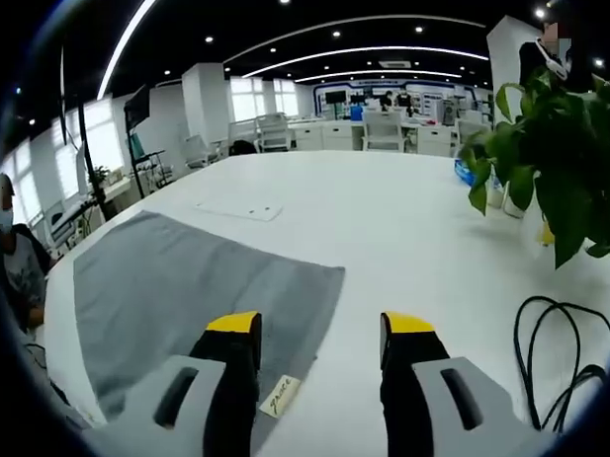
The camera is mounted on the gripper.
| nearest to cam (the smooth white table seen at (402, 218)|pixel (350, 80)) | the smooth white table seen at (402, 218) |
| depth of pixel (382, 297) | 8.2 inches |
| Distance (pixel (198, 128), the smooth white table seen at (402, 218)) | 177.7 inches |
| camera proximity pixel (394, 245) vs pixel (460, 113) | pixel (394, 245) |
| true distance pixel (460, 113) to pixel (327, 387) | 130.6 inches |
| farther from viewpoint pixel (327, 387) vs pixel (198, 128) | pixel (198, 128) |
